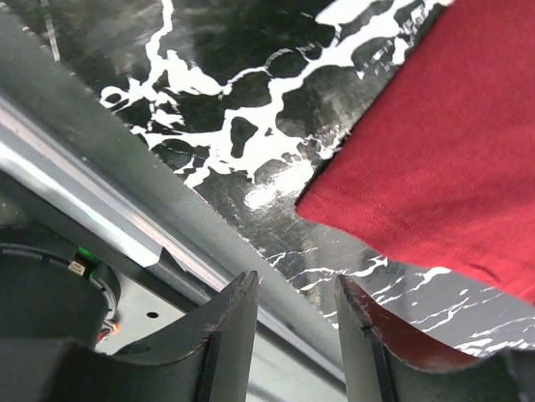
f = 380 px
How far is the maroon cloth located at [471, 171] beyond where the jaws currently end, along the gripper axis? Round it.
4 centimetres
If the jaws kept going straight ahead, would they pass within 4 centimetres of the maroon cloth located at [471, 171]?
No
